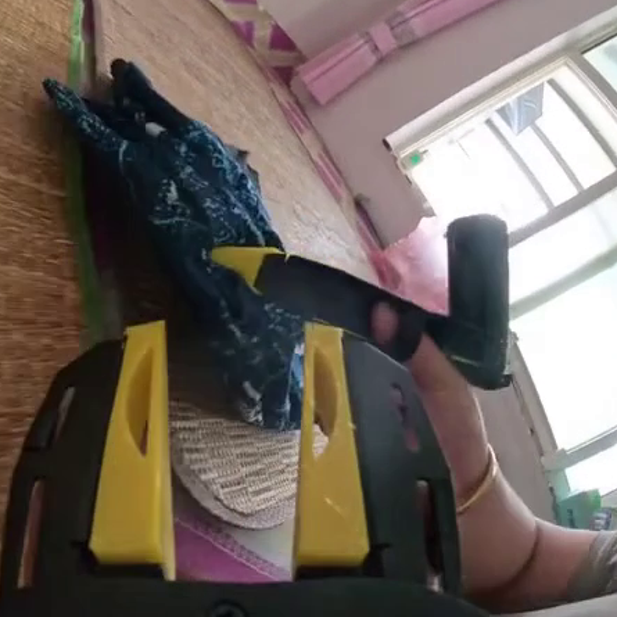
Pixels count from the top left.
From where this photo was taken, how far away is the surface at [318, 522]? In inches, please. Around 2.6 inches
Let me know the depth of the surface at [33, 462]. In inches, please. Around 2.6 inches
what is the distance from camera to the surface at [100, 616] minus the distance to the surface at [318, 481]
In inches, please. Around -1.3 inches
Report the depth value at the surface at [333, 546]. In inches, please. Around 2.5 inches
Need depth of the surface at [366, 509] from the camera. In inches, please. Around 2.8 inches
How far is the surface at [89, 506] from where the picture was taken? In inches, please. Around 2.4 inches
